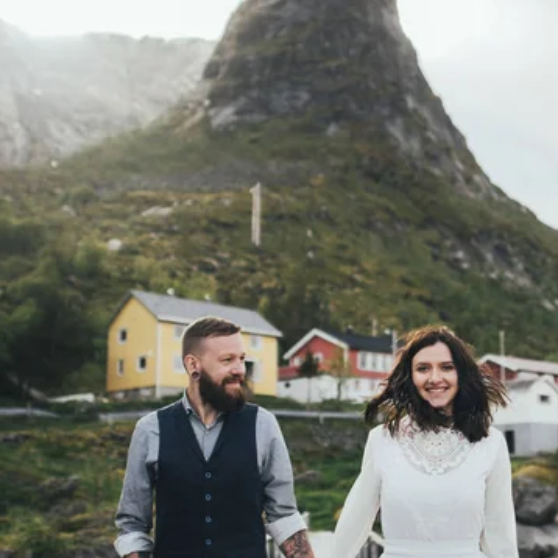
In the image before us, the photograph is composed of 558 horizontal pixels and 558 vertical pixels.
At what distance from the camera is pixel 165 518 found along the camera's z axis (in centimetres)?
437

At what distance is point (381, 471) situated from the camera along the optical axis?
14.4 feet

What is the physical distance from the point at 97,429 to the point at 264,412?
44.5m

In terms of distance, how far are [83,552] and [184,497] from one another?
2844 cm

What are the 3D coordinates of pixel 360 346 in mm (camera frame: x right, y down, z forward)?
(6786, 5645, 74221)

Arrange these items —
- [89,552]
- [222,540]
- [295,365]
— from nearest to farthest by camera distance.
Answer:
1. [222,540]
2. [89,552]
3. [295,365]

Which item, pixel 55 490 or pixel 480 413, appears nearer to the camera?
pixel 480 413

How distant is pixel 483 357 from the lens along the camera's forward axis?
241 feet

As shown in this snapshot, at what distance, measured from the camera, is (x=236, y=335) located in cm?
462

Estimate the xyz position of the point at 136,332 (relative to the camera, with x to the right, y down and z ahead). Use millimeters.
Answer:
(-9621, 3665, 61154)

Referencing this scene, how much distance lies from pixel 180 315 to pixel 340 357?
1424 cm

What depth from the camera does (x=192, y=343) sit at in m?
4.57

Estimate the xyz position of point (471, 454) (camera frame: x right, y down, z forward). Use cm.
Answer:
(94, 85, 433)

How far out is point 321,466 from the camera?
49100mm

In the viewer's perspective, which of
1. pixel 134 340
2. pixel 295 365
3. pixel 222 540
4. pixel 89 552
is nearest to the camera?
pixel 222 540

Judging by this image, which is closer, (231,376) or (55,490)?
(231,376)

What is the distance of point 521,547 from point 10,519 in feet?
65.1

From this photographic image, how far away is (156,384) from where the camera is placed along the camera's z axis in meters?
59.4

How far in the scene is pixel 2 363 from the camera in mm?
61136

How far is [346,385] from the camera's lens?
70102 mm

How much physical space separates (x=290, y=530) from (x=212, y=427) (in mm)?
662

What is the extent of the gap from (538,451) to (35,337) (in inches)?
1383

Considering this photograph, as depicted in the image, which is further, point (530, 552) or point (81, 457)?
point (81, 457)
